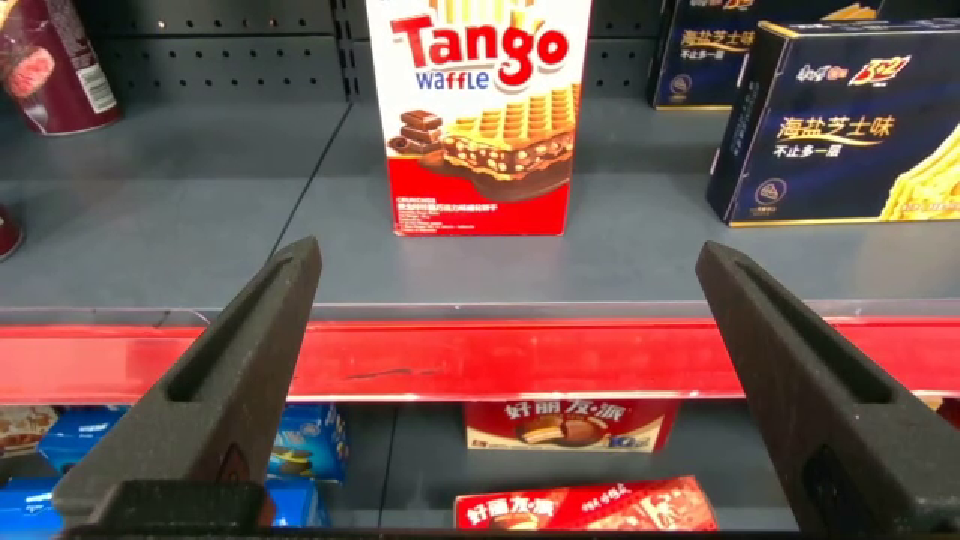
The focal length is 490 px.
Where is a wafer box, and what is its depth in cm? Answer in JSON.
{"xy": [479, 111], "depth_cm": 23.5}
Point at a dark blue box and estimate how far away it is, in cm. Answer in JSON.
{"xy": [840, 122], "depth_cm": 24.6}
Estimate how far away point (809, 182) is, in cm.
26.5
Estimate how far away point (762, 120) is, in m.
0.246
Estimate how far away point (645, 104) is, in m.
0.443
